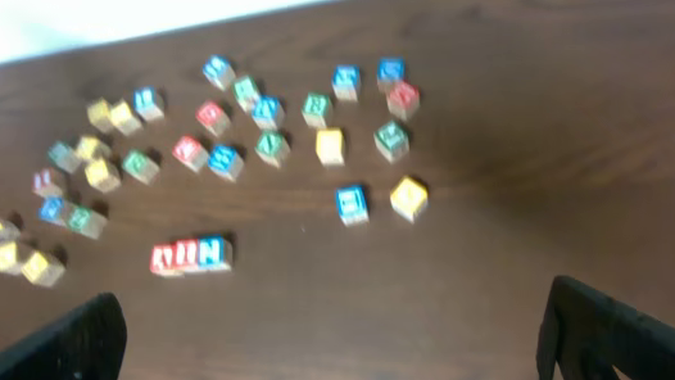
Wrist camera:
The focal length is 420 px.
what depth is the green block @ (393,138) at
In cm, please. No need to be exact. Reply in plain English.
49 cm, roughly.

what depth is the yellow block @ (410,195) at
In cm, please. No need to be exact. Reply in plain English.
46 cm, roughly.

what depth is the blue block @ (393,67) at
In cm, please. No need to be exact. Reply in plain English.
53 cm, roughly.

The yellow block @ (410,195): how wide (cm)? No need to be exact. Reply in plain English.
3 cm or so.

